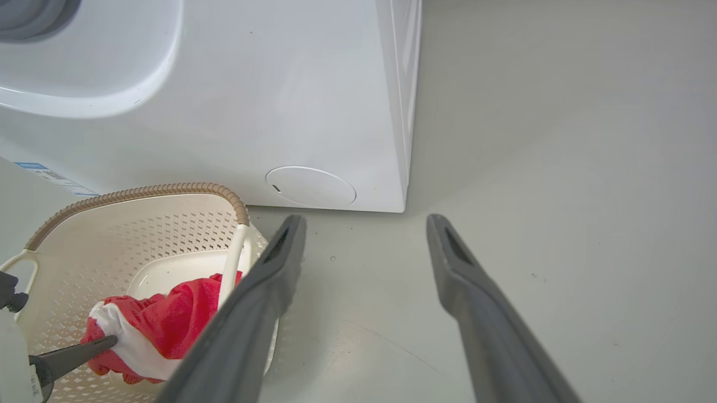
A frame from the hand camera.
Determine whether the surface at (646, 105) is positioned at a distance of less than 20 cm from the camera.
no

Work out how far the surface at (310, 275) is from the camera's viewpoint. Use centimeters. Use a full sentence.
The distance between the camera and the surface at (310, 275) comes out to 43.4 cm.

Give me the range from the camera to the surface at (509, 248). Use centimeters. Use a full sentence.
Seen from the camera, the surface at (509, 248) lies at a depth of 39.4 cm.

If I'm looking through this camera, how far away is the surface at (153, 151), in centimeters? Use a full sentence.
Measured from the camera, the surface at (153, 151) is 35.9 cm away.

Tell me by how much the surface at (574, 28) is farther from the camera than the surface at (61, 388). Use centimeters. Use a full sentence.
Compared with the surface at (61, 388), the surface at (574, 28) is farther from the lens by 21.1 cm.

